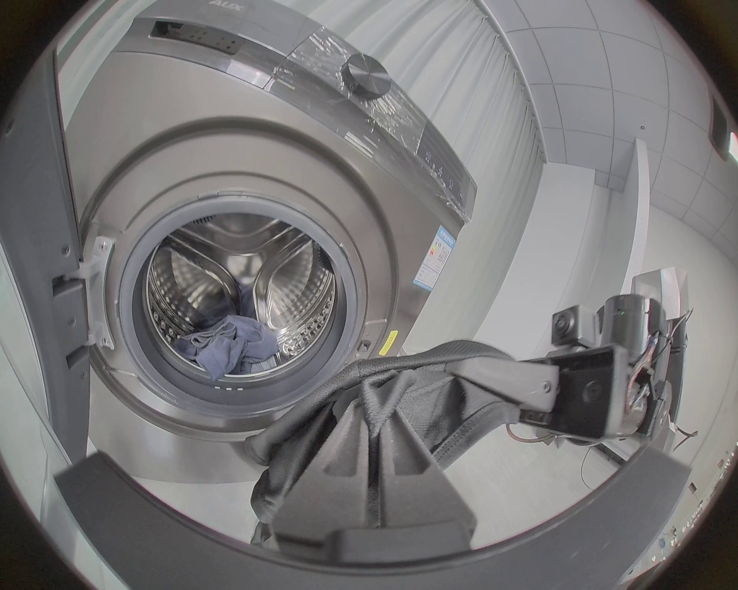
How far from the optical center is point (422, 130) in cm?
22.2

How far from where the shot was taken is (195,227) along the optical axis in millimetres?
341

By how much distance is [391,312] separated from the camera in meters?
0.343

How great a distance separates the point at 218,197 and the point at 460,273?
1593 mm

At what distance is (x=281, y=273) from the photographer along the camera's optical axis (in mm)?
510

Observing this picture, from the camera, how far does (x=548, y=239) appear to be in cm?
181.6

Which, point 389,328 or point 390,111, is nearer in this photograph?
point 390,111

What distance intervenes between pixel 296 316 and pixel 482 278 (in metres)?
1.761

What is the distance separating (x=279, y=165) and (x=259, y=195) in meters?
0.038

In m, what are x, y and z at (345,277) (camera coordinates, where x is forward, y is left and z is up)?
(0.263, 0.031, 0.022)

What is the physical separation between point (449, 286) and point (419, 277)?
1255 mm

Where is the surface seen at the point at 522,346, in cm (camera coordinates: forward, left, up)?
(185.8, -172.9, -57.9)

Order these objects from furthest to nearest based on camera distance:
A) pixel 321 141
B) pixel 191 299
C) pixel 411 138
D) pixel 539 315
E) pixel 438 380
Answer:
pixel 539 315
pixel 191 299
pixel 411 138
pixel 321 141
pixel 438 380

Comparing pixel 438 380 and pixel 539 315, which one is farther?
pixel 539 315

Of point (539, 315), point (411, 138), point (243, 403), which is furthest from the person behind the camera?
point (539, 315)

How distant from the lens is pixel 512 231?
181.3cm

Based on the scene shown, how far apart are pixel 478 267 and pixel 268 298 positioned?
1696 mm

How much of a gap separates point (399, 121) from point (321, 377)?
39.1 centimetres

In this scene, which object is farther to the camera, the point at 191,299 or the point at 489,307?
the point at 489,307

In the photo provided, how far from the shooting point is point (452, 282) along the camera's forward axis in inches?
58.26

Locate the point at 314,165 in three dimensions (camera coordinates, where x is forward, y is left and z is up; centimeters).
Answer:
(18.8, 5.8, 13.9)

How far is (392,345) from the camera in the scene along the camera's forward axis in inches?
14.84

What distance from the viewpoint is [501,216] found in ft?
5.066
